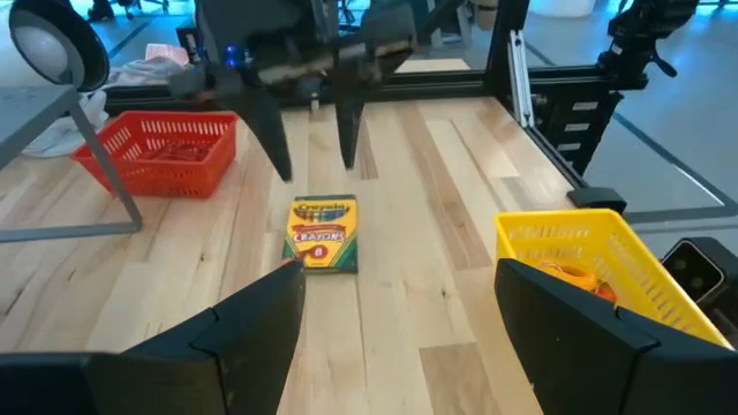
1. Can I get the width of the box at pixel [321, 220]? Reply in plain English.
Roughly 70mm.
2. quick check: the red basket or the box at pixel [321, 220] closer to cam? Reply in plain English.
The box is closer.
